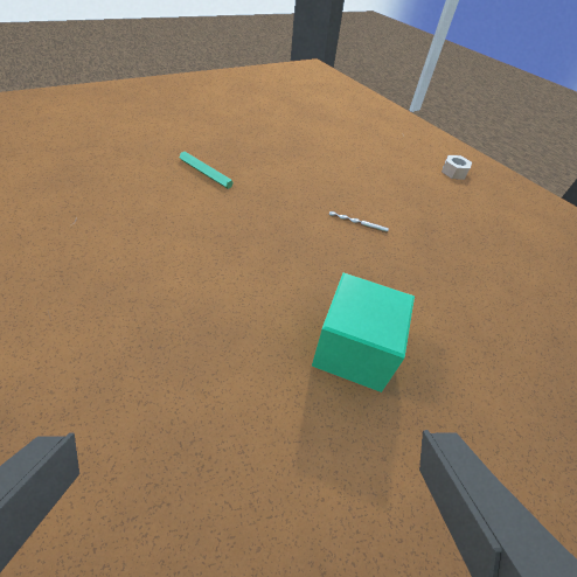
Straight-line distance, the nut @ [456, 169] to the spot at [400, 409]: 27.7 cm.
From the spot at [318, 445] to the block @ [365, 332] it is 6.4 cm.
The estimated depth of the nut @ [456, 169] from the camera is 35.8 cm.
